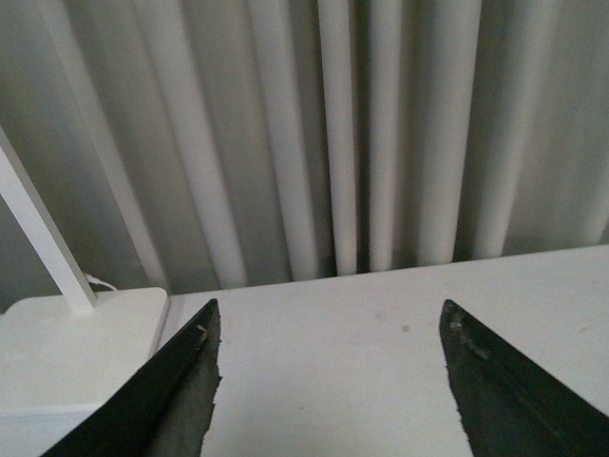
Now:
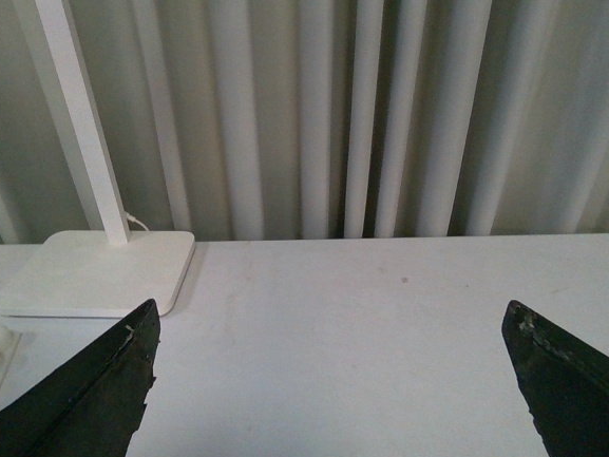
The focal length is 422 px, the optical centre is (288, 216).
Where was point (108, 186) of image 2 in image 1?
[57, 257]
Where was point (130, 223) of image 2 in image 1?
[93, 285]
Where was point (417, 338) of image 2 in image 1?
[423, 410]
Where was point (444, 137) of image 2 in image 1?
[440, 157]
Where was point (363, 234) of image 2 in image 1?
[357, 268]
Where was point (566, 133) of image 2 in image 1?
[583, 133]
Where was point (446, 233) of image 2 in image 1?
[452, 259]
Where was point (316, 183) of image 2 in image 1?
[297, 219]
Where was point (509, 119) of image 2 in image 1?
[514, 128]
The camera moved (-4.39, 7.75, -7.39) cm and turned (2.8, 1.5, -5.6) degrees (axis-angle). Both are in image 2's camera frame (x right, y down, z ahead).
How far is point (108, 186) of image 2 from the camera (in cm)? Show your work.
Same point in image 1: (57, 257)
Lens distortion: small
Corrected for the turn = (57, 257) rotated by (-2.8, -1.5, 5.6) degrees = (37, 255)
Disparity in x = 37 - 108 = -71 px
Pixels from centre = 37 - 288 = -251 px
Depth = (focal length × move right - pixels from centre × move ahead) / disparity = (422 × (-4.39) - (-251) × (-7.39)) / (-71) = (-1852.58 - 1854.89) / (-71) = -3707.47 / (-71) = 52.2 cm
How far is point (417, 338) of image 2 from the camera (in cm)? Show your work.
Same point in image 1: (423, 410)
Lens distortion: small
Corrected for the turn = (423, 410) rotated by (-2.8, -1.5, 5.6) degrees = (393, 446)
Disparity in y = 446 - 338 = 108 px
Pixels from centre = 446 - 216 = 230 px
Depth = (focal length × move down - pixels from centre × move ahead) / disparity = (422 × 7.75 - 230 × (-7.39)) / 108 = (3270.5 - (-1699.7)) / 108 = 4970.2 / 108 = 46.0 cm
